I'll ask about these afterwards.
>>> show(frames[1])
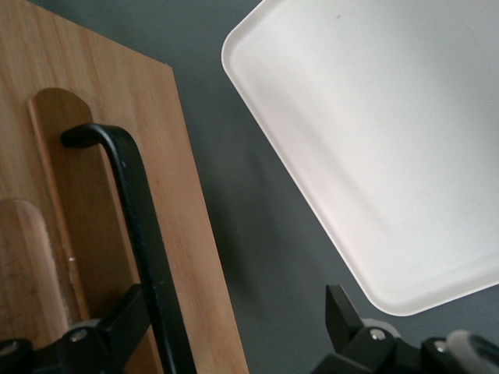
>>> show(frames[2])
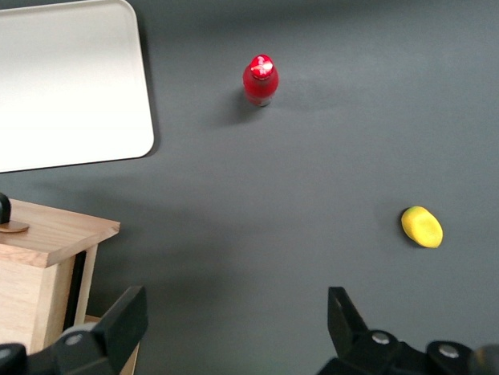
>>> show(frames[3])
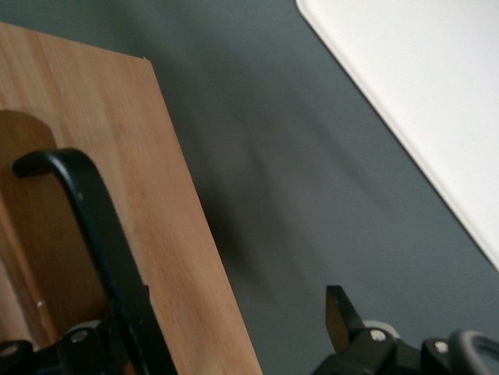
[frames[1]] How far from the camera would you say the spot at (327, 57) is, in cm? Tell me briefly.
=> 33.7cm, roughly.
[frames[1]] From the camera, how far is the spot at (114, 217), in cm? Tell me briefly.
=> Somewhere near 14.4cm.
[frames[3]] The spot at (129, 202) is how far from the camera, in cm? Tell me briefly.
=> 17.0cm, roughly.
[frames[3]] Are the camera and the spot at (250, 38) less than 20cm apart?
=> no
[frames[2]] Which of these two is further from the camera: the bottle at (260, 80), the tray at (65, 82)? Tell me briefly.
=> The tray, I'd say.
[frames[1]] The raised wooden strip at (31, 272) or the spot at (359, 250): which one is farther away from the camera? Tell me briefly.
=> My answer is the spot at (359, 250).
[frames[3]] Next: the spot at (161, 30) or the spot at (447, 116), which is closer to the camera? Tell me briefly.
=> The nearer one is the spot at (447, 116).
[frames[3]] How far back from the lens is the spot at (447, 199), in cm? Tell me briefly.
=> 29.8cm.
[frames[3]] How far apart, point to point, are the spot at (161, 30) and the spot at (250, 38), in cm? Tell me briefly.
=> roughly 12.9cm
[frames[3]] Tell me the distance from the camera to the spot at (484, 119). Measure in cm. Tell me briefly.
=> Close to 27.2cm.
